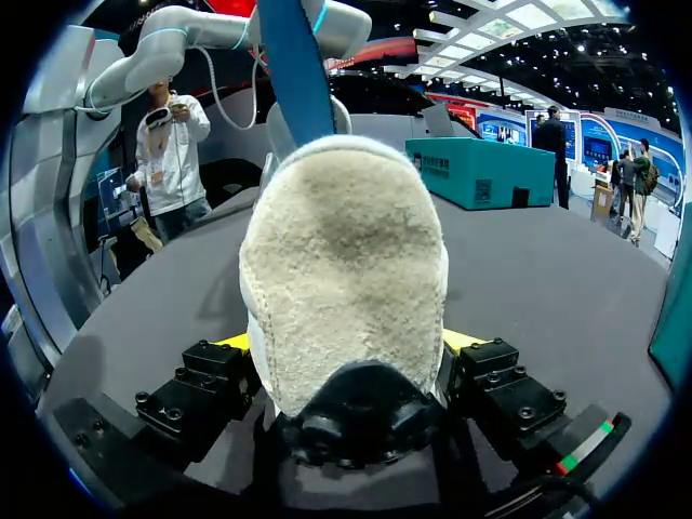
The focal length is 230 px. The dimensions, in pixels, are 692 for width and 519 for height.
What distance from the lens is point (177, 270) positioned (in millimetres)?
258

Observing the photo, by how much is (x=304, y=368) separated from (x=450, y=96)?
5.58 m

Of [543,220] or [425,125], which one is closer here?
[543,220]

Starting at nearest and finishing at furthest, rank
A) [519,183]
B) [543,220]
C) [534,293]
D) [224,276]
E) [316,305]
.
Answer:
[316,305] → [534,293] → [224,276] → [543,220] → [519,183]

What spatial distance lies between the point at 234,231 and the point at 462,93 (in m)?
5.76

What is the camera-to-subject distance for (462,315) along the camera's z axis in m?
0.16

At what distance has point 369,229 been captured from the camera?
63 millimetres

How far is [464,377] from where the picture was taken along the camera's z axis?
68 millimetres

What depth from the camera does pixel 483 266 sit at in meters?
0.22

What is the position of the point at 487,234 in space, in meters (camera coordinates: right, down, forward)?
(0.200, -0.022, 0.296)

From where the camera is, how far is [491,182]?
0.38 meters

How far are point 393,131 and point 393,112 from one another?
0.777ft

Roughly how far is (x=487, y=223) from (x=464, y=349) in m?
0.33

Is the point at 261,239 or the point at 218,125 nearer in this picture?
the point at 261,239

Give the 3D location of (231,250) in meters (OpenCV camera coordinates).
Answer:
(-0.178, 0.002, 0.309)

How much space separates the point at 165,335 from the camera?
0.15m

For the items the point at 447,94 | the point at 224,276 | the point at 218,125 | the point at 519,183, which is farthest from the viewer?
the point at 447,94

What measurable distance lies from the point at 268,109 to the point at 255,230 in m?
2.80

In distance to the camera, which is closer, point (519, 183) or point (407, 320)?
point (407, 320)

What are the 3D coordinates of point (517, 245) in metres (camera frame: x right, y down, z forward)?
(0.226, -0.004, 0.253)

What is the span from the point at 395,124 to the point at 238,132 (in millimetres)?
1831

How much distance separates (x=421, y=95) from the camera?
89.43 inches

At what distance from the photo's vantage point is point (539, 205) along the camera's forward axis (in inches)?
16.47
